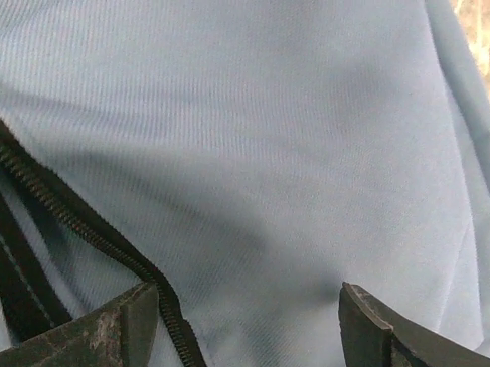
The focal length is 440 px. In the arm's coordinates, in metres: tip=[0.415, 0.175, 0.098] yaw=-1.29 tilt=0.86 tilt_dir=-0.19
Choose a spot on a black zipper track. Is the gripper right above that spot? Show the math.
Black zipper track: pixel (92, 236)
Where the gripper would land: (238, 289)
Offset right in the picture ≈ -0.047 m
Offset up in the picture ≈ 0.021 m
Picture right, in the arm's axes = (cos(yaw), sin(yaw)) = (cos(-1.29), sin(-1.29)) = (0.277, -0.961)
Picture up, in the arm's axes = (-sin(yaw), cos(yaw)) = (0.961, 0.277)
Move = offset right × picture right + offset up × picture up = -0.047 × (0.277, -0.961) + 0.021 × (0.961, 0.277) = (0.007, 0.051) m
Goal = tip + move = (0.415, 0.175) + (0.007, 0.051) = (0.422, 0.226) m
Distance to move = √(0.007² + 0.051²) = 0.051 m
Lined up (within 0.02 m)? 0.051 ≥ 0.02, so no
